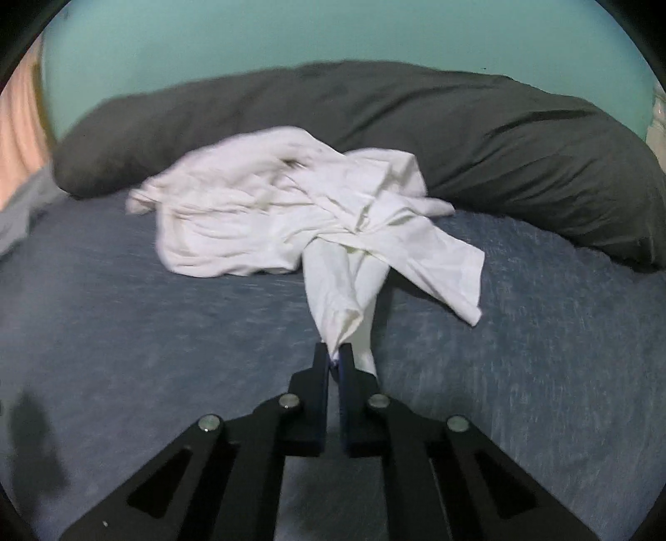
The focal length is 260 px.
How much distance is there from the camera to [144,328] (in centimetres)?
19.2

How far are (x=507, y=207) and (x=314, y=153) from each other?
26.7 cm

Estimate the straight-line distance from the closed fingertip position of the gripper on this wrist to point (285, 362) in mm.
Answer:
63

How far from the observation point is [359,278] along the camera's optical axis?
0.191m

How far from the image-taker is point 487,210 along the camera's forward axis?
0.982 ft

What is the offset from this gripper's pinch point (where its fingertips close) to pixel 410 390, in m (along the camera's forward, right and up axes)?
(0.031, 0.053, -0.036)

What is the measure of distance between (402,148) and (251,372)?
30.0 centimetres

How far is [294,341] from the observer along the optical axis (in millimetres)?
190

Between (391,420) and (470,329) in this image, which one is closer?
(391,420)

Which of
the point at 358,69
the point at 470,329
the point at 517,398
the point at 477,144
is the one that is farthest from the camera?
the point at 358,69

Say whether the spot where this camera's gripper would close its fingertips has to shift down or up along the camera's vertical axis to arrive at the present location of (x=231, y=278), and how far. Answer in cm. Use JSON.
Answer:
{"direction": "up", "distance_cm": 4.3}

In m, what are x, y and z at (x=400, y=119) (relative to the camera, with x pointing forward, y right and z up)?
(0.273, 0.088, 0.217)

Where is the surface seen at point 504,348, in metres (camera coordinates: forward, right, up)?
(0.176, 0.146, -0.053)

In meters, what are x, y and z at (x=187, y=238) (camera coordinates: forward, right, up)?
(0.260, -0.169, 0.055)

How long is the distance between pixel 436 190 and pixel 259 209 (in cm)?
22.0

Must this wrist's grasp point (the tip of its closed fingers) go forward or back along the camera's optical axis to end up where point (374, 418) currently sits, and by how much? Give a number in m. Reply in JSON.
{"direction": "back", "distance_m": 0.050}

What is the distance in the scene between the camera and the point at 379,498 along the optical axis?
112 mm

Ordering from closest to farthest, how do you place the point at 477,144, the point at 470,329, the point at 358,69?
the point at 470,329 → the point at 477,144 → the point at 358,69

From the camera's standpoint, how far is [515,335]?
18.2 centimetres

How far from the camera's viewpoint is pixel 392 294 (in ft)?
0.722

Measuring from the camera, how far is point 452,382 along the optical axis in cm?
16.2

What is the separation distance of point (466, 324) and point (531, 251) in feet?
0.580

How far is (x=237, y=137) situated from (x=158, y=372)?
33.2 cm

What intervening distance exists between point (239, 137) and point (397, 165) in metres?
0.232

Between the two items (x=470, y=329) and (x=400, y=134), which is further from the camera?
(x=400, y=134)

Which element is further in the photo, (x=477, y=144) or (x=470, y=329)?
(x=477, y=144)

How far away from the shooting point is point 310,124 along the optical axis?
304mm
